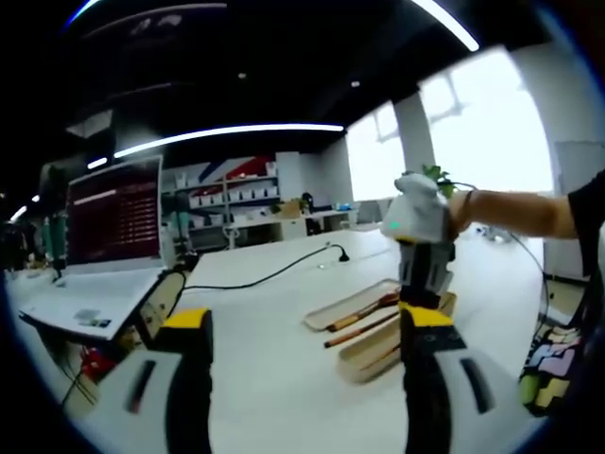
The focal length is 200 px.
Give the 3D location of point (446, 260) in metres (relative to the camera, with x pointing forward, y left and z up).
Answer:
(0.193, -0.167, -0.044)

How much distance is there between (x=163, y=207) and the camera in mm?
2961

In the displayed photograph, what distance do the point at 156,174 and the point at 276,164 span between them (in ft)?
16.626

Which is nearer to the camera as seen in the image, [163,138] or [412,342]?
[412,342]

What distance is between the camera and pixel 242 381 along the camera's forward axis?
0.593 ft

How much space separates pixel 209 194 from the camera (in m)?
4.554

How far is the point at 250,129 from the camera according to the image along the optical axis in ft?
11.413

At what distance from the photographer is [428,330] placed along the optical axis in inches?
2.94

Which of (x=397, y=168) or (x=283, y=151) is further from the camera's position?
(x=283, y=151)

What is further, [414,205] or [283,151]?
[283,151]

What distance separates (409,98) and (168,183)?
5.606m

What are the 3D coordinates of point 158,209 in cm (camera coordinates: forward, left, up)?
(32.0, 30.6, 3.0)

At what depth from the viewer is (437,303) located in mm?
195

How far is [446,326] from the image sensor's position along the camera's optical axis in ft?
0.241

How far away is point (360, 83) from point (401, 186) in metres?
3.416

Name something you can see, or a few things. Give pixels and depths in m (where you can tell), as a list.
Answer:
- red-lit screen (118, 216)
- case (352, 305): 0.362 m

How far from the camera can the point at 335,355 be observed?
0.228m

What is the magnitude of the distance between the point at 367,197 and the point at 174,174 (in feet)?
15.709
